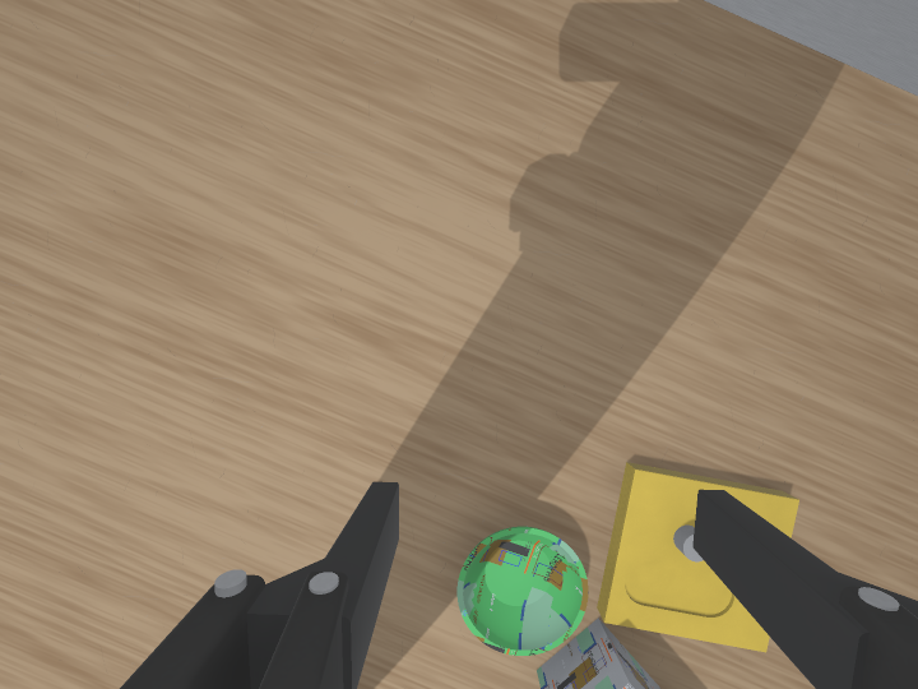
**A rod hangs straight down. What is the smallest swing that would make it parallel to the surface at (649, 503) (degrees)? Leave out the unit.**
90

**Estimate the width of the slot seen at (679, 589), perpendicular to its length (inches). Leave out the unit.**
1.5

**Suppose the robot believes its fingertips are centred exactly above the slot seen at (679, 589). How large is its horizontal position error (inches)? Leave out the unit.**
8.8

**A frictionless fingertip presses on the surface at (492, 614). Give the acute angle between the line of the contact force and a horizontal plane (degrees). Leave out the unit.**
42

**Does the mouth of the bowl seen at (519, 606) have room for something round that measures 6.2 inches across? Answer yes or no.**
no

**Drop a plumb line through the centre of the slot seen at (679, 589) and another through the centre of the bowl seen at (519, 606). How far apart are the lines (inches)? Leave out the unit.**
5.0

